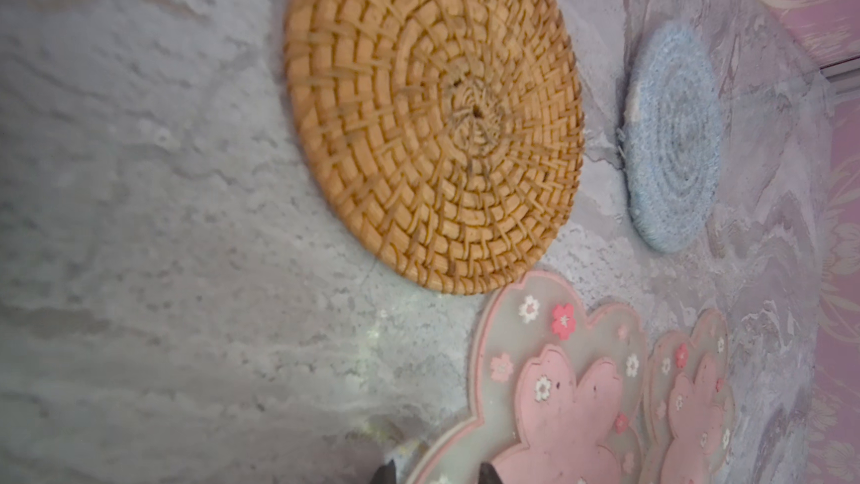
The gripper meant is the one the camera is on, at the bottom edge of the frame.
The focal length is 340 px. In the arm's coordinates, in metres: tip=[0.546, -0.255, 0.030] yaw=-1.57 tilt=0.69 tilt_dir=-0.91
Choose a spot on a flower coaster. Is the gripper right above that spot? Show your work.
Flower coaster: pixel (563, 420)
Spot straight below the gripper: (411, 461)
Offset right in the image ≈ 0.074 m
Offset up in the image ≈ -0.005 m (as if seen from straight overhead; perspective puts the point's pixel above the landing spot)
Image right, in the arm's axes = (cos(yaw), sin(yaw)) = (cos(-1.57), sin(-1.57)) = (0.001, -1.000)
Image up, in the arm's axes = (-sin(yaw), cos(yaw)) = (1.000, 0.001)
Move = offset right · image right + offset up · image up = 0.074 · (0.001, -1.000) + (-0.005) · (1.000, 0.001) = (-0.005, -0.074) m
Target = tip + move = (0.546, -0.255) + (-0.005, -0.074) = (0.541, -0.329) m
Distance to move = √((-0.005)² + (-0.074)²) = 0.074 m
Lined up (within 0.02 m)? 0.074 ≥ 0.02, so no
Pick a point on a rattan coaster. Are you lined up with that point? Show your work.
Rattan coaster: pixel (433, 136)
Spot straight below the gripper: (411, 461)
Offset right in the image ≈ 0.003 m
Offset up in the image ≈ 0.091 m
Image right, in the arm's axes = (cos(yaw), sin(yaw)) = (cos(-1.57), sin(-1.57)) = (0.001, -1.000)
Image up, in the arm's axes = (-sin(yaw), cos(yaw)) = (1.000, 0.001)
Move = offset right · image right + offset up · image up = 0.003 · (0.001, -1.000) + 0.091 · (1.000, 0.001) = (0.091, -0.003) m
Target = tip + move = (0.546, -0.255) + (0.091, -0.003) = (0.637, -0.258) m
Distance to move = √(0.091² + (-0.003)²) = 0.091 m
Lined up (within 0.02 m)? 0.091 ≥ 0.02, so no
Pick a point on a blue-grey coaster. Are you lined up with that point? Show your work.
Blue-grey coaster: pixel (671, 136)
Spot straight below the gripper: (411, 461)
Offset right in the image ≈ 0.145 m
Offset up in the image ≈ 0.119 m
Image right, in the arm's axes = (cos(yaw), sin(yaw)) = (cos(-1.57), sin(-1.57)) = (0.001, -1.000)
Image up, in the arm's axes = (-sin(yaw), cos(yaw)) = (1.000, 0.001)
Move = offset right · image right + offset up · image up = 0.145 · (0.001, -1.000) + 0.119 · (1.000, 0.001) = (0.119, -0.145) m
Target = tip + move = (0.546, -0.255) + (0.119, -0.145) = (0.665, -0.400) m
Distance to move = √(0.119² + (-0.145)²) = 0.188 m
Lined up (within 0.02 m)? 0.188 ≥ 0.02, so no
